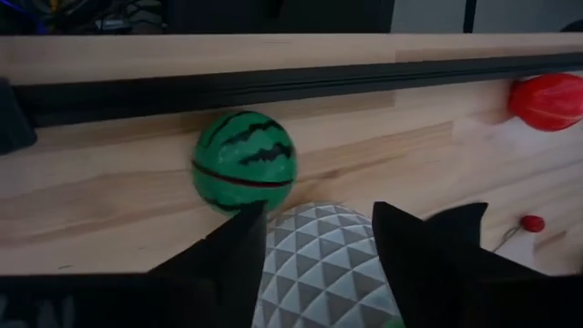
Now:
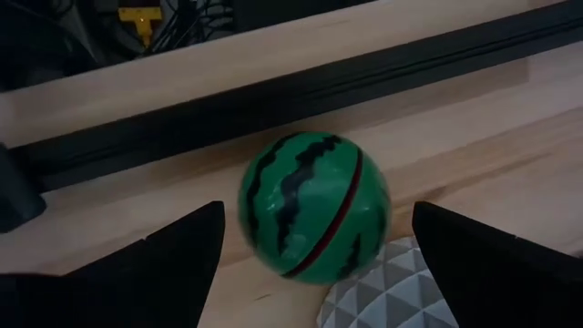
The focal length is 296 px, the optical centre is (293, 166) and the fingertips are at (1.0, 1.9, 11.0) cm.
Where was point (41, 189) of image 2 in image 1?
[35, 124]
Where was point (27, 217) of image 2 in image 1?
[18, 145]
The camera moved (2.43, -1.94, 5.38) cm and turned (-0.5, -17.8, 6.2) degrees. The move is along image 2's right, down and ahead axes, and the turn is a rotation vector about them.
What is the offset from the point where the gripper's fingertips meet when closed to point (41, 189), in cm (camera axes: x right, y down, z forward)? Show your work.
In image 1: (35, 124)
Lens distortion: small
Corrected for the turn = (35, 124) rotated by (0.5, 17.8, -6.2) degrees = (163, 148)
Shift in x = 163 - 41 = 122 px
Pixels from centre = 163 - 293 = -130 px
Depth = (focal length × move right - pixels from centre × move ahead) / shift = (296 × 2.43 - (-130) × 5.38) / 122 = (719.28 - (-699.4)) / 122 = 1418.68 / 122 = 11.6 cm
Right of the camera = (x - centre x) × depth / focal length = (41 - 293) × 11.6 / 296 = -9.9 cm
Down from the camera = (y - centre y) × depth / focal length = (189 - 166) × 11.6 / 296 = 0.9 cm
Offset = (right, down, depth) - fingertips = (-9.9, 0.9, 11.6) - (1.0, 1.9, 11.0) = (-10.9, -1.0, 0.6) cm
Would the fingertips close on that exact spot? no
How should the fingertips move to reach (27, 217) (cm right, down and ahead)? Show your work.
In image 1: (18, 145)
Lens distortion: small
Corrected for the turn = (18, 145) rotated by (0.5, 17.8, -6.2) degrees = (154, 166)
Shift in x = 154 - 27 = 127 px
Pixels from centre = 154 - 293 = -139 px
Depth = (focal length × move right - pixels from centre × move ahead) / shift = (296 × 2.43 - (-139) × 5.38) / 127 = (719.28 - (-747.82)) / 127 = 1467.1 / 127 = 11.6 cm
Right of the camera ≈ -10.6 cm
Down from the camera ≈ 2.0 cm
Offset = (right, down, depth) - fingertips = (-10.6, 2.0, 11.6) - (1.0, 1.9, 11.0) = (-11.6, 0.1, 0.6) cm
Would the fingertips close on that exact spot? no
